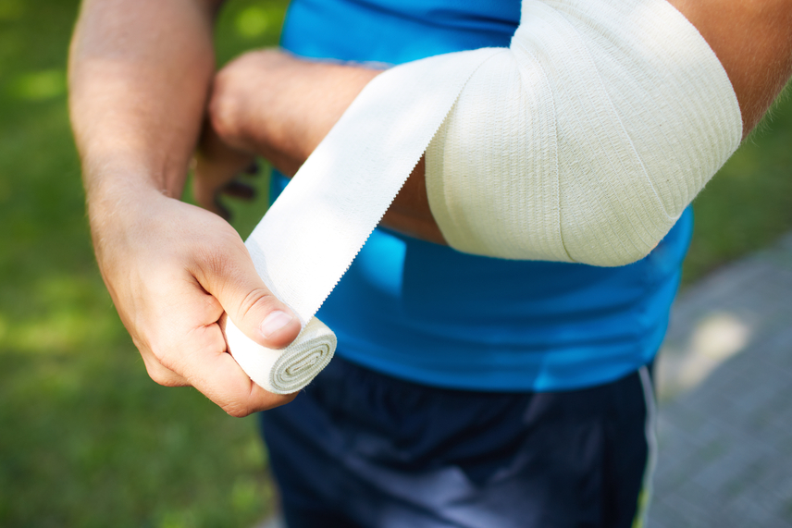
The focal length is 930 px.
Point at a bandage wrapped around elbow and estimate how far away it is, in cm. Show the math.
Position in the image: (581, 125)
Edge pixels: (464, 250), (684, 17)
Size in the image = √((684 − 464)² + (250 − 17)²) = 320 px
Real size ≈ 19.5 cm
Distance = focal length × real size / size in the image = 930 × 19.5 / 320 = 56.7 cm
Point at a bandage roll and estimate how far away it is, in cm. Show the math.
Position in the image: (286, 360)
Edge pixels: (234, 357), (334, 353)
Size in the image = √((334 − 234)² + (357 − 353)²) = 100 px
Real size ≈ 5.8 cm
Distance = focal length × real size / size in the image = 930 × 5.8 / 100 = 53.9 cm
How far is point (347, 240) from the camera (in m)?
0.567
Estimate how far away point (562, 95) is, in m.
0.562
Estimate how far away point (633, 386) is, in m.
0.798
